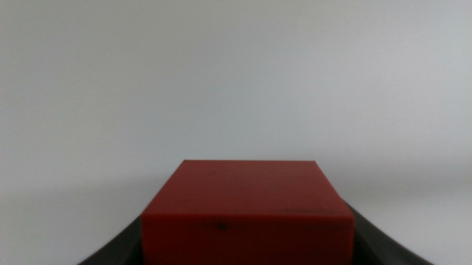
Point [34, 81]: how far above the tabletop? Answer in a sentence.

It's 0.0 inches up.

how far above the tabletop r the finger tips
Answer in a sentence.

I'd estimate 4.3 inches.

